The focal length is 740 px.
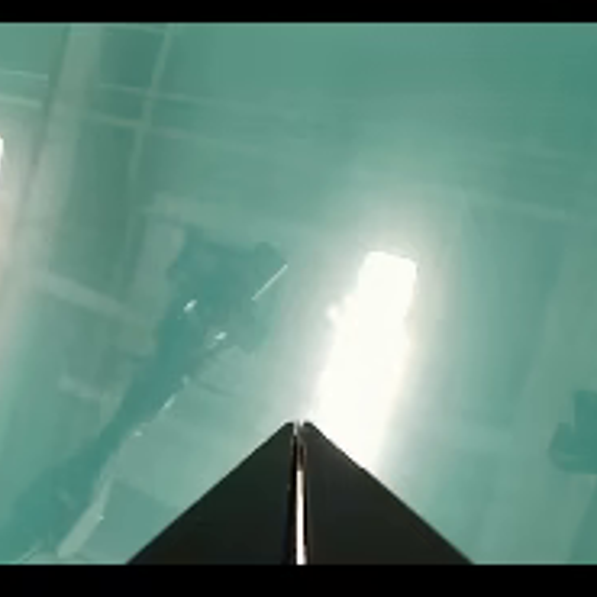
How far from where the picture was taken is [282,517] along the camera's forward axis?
0.12m

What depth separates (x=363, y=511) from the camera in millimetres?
122

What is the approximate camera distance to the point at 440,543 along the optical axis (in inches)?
4.42

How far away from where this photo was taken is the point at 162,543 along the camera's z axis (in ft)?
0.35

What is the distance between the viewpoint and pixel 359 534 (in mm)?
114

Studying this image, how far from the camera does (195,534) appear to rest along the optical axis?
0.360 ft

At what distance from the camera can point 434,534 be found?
4.56 inches
